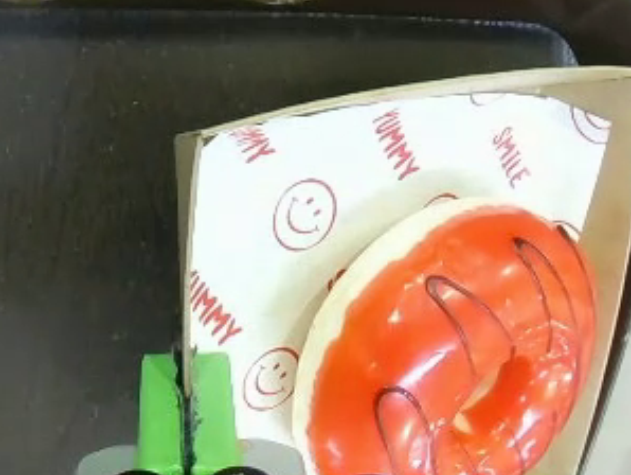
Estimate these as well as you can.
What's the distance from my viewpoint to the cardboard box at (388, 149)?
Seen from the camera, the cardboard box at (388, 149) lies at a depth of 16.8 centimeters.

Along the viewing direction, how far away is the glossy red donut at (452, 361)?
From the viewpoint of this photo, the glossy red donut at (452, 361) is 17.4 centimeters away.

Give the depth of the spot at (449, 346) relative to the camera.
The spot at (449, 346) sits 17.3 centimeters from the camera.

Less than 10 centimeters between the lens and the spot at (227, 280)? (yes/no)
no

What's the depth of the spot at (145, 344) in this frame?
The range from the camera to the spot at (145, 344) is 21.7 centimeters.

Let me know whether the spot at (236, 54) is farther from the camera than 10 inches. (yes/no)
no

